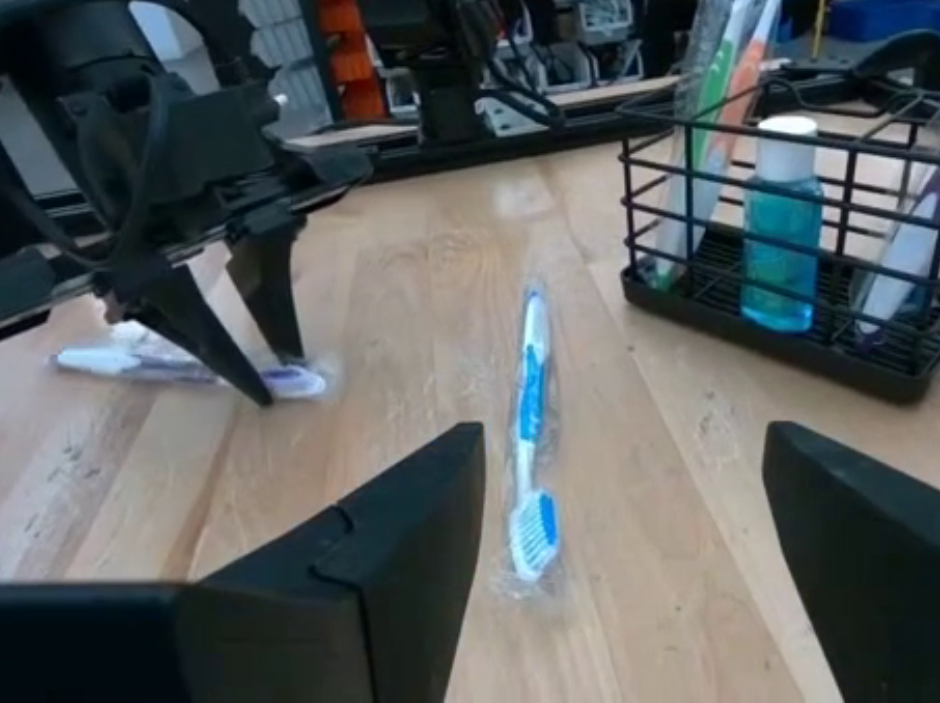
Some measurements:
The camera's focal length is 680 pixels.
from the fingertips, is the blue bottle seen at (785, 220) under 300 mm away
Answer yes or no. Yes
